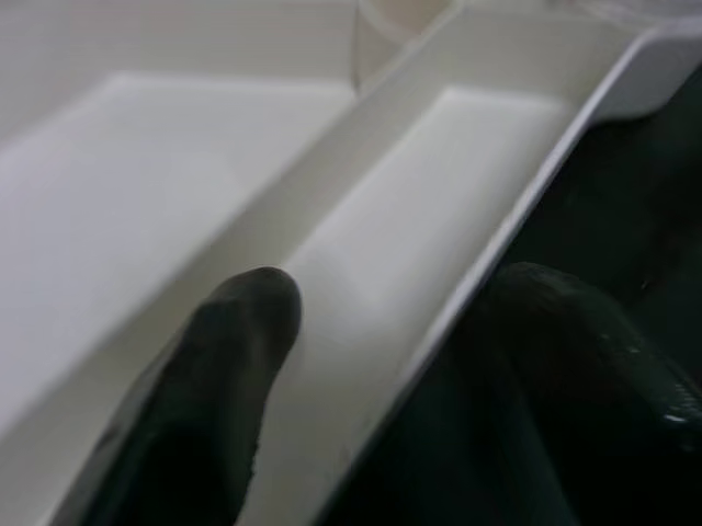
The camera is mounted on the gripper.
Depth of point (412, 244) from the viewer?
13.7 cm
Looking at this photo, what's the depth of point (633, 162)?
14.8 cm
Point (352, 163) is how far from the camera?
14.9 cm
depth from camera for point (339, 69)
18.5 cm
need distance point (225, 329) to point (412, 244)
7.9 cm
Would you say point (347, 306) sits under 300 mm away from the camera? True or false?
true
